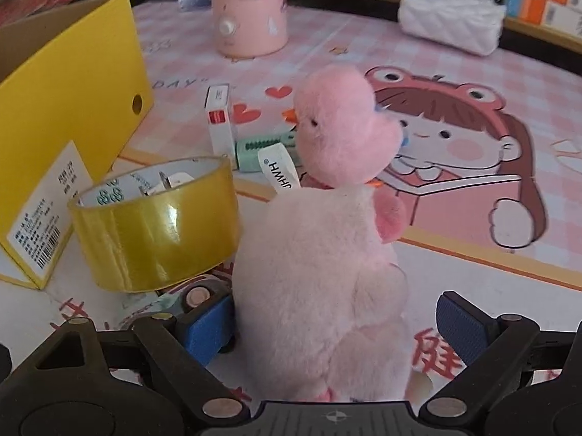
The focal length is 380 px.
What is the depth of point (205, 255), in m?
0.164
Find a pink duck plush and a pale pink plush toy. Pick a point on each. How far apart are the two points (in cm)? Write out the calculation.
Pink duck plush: pixel (343, 133), depth: about 19.7 cm
Pale pink plush toy: pixel (322, 276), depth: about 12.5 cm
Gap across the image: about 6.2 cm
Depth gap = 19.7 - 12.5 = 7.2 cm
Straight-line distance = sqrt(gap across the image^2 + depth gap^2) = sqrt(6.2^2 + 7.2^2) = 9.5 cm
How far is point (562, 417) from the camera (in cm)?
4.8
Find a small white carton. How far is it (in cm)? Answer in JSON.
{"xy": [220, 118], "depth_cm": 22.8}
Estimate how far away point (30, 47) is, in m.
0.276
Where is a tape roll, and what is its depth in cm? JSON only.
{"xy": [159, 225], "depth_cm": 14.8}
